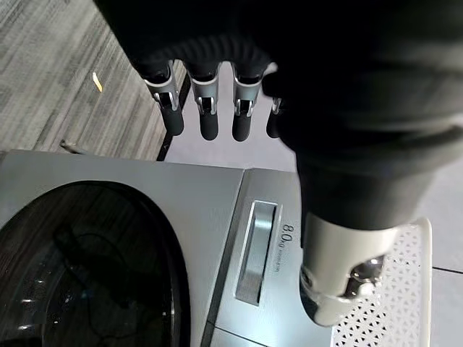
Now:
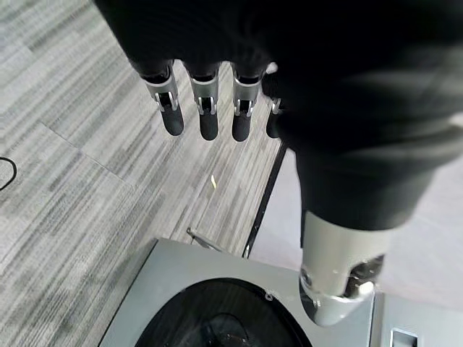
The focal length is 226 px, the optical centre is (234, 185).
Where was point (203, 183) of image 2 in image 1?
[80, 81]
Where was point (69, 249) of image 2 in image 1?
out of view
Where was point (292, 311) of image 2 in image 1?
[167, 208]
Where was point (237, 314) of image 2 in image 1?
[101, 220]
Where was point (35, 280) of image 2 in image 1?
out of view
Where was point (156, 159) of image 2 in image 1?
out of view
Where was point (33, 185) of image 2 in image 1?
out of view
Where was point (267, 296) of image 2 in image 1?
[138, 196]
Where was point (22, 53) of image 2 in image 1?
out of view
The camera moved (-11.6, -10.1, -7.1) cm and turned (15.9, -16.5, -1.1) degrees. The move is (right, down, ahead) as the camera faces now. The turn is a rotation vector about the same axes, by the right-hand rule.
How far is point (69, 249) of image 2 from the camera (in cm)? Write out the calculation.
In image 1: out of view, so can't triangulate
Depth ≈ 60.0 cm
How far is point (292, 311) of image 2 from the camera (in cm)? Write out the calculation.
In image 1: (167, 208)
Lens distortion: small
With the camera's turn undone = (167, 208) rotated by (-15.9, 16.5, 1.1) degrees = (231, 272)
Shift in x = 231 - 292 = -61 px
Pixels from centre = 231 - 234 = -3 px
Depth = (focal length × move right - pixels from centre × move ahead) / shift = (226 × (-11.6) - (-3) × (-7.1)) / (-61) = (-2621.6 - 21.3) / (-61) = -2642.9 / (-61) = 43.3 cm
